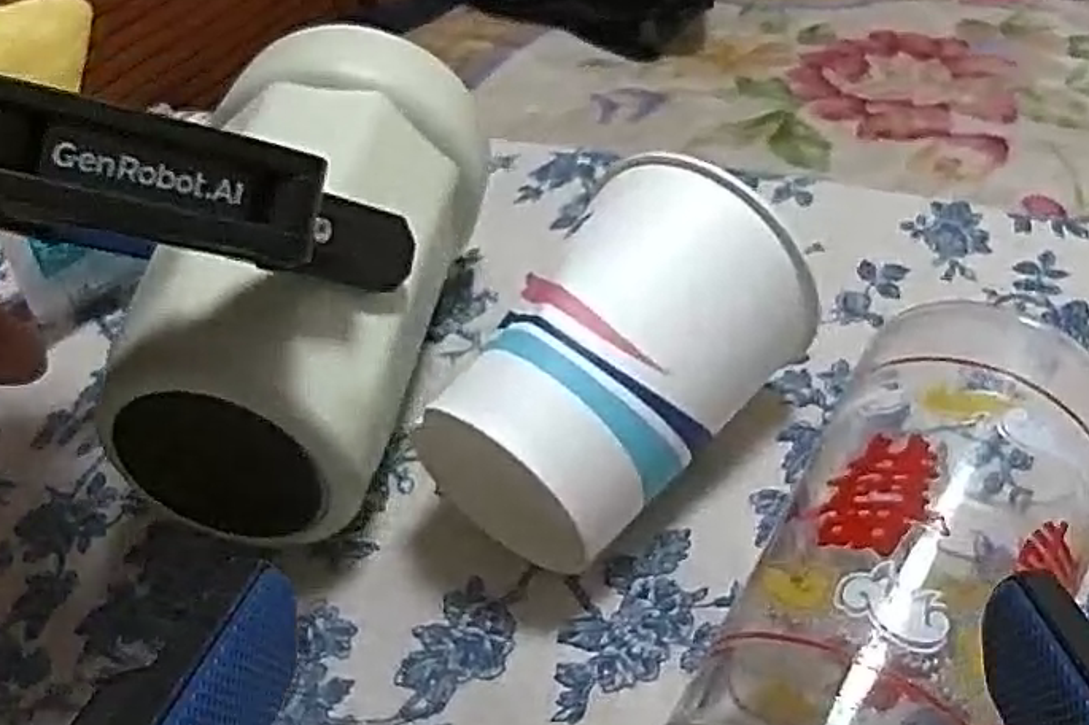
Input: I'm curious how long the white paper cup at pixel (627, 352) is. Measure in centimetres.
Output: 10 cm.
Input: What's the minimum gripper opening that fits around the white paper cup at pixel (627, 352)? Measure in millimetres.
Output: 53 mm.
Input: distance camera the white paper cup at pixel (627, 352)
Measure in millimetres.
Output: 202 mm.
